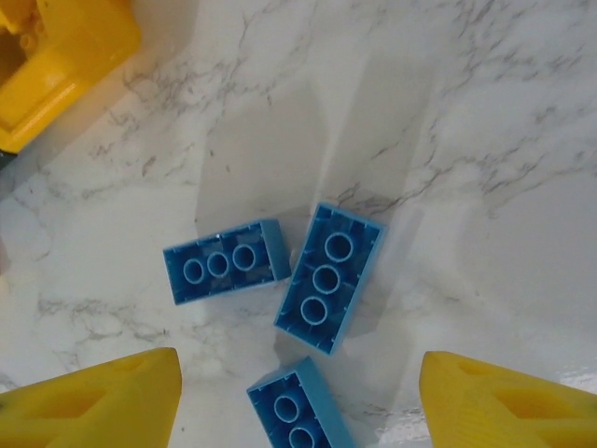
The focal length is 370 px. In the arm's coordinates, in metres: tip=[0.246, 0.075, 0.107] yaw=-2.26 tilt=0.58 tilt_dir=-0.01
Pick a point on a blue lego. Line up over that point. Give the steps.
Blue lego: at (332, 270)
Going straight down, the gripper lands at: (375, 302)
Error right in the picture: about -0.016 m
Error up in the picture: about 0.018 m
Picture right, in the arm's axes = (cos(yaw), sin(yaw)) = (cos(-2.26), sin(-2.26)) = (-0.636, -0.772)
Picture up, in the arm's axes = (-sin(yaw), cos(yaw)) = (0.772, -0.636)
Move = error right * picture right + error up * picture up = -0.016 * (-0.636, -0.772) + 0.018 * (0.772, -0.636) = (0.024, 0.001) m
Target = tip + move = (0.246, 0.075) + (0.024, 0.001) = (0.270, 0.076) m
Distance to move = sqrt(0.024^2 + 0.001^2) = 0.024 m
Lined up already (within 0.02 m)? 0.024 >= 0.02, so no
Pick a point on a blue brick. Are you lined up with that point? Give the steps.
Blue brick: at (241, 257)
Going straight down, the gripper lands at: (375, 302)
Error right in the picture: about -0.064 m
Error up in the picture: about 0.023 m
Picture right, in the arm's axes = (cos(yaw), sin(yaw)) = (cos(-2.26), sin(-2.26)) = (-0.636, -0.772)
Picture up, in the arm's axes = (-sin(yaw), cos(yaw)) = (0.772, -0.636)
Move = error right * picture right + error up * picture up = -0.064 * (-0.636, -0.772) + 0.023 * (0.772, -0.636) = (0.058, 0.035) m
Target = tip + move = (0.246, 0.075) + (0.058, 0.035) = (0.304, 0.110) m
Distance to move = sqrt(0.058^2 + 0.035^2) = 0.068 m
Lined up (within 0.02 m)? 0.068 >= 0.02, so no
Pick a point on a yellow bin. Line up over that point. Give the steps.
Yellow bin: at (61, 46)
Going straight down, the gripper lands at: (375, 302)
Error right in the picture: about -0.161 m
Error up in the picture: about 0.136 m
Picture right, in the arm's axes = (cos(yaw), sin(yaw)) = (cos(-2.26), sin(-2.26)) = (-0.636, -0.772)
Picture up, in the arm's axes = (-sin(yaw), cos(yaw)) = (0.772, -0.636)
Move = error right * picture right + error up * picture up = -0.161 * (-0.636, -0.772) + 0.136 * (0.772, -0.636) = (0.207, 0.038) m
Target = tip + move = (0.246, 0.075) + (0.207, 0.038) = (0.453, 0.113) m
Distance to move = sqrt(0.207^2 + 0.038^2) = 0.210 m
Lined up already (within 0.02 m)? 0.210 >= 0.02, so no
